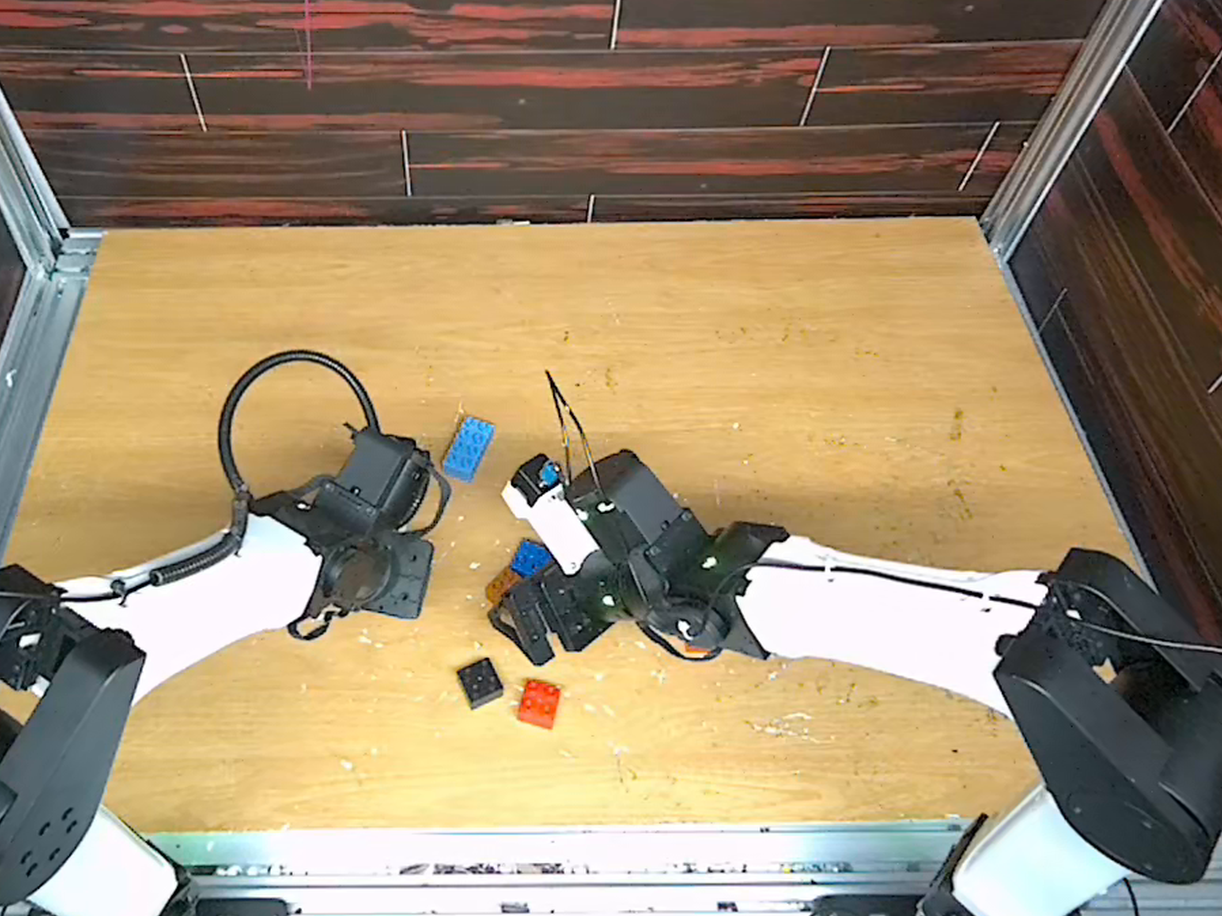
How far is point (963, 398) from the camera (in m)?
1.084
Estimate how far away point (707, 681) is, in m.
0.892
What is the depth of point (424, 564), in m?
0.828
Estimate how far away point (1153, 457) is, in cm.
98.7
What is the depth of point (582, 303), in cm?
117.9
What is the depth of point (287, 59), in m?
1.047
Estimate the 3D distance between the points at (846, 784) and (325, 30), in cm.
85.7
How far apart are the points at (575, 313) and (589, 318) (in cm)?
2.0
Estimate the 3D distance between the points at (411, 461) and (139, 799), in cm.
38.3
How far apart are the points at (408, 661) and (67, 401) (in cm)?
48.6
